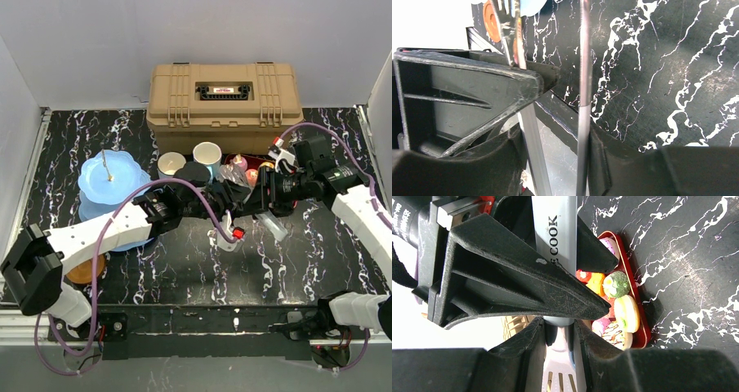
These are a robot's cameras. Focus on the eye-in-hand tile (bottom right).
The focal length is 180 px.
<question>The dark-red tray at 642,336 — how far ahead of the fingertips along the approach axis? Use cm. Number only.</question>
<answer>6.9</answer>
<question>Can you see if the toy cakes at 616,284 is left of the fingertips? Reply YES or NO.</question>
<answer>NO</answer>
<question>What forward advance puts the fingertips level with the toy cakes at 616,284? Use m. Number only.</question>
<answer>0.152</answer>
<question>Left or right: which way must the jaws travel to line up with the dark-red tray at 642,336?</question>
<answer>right</answer>
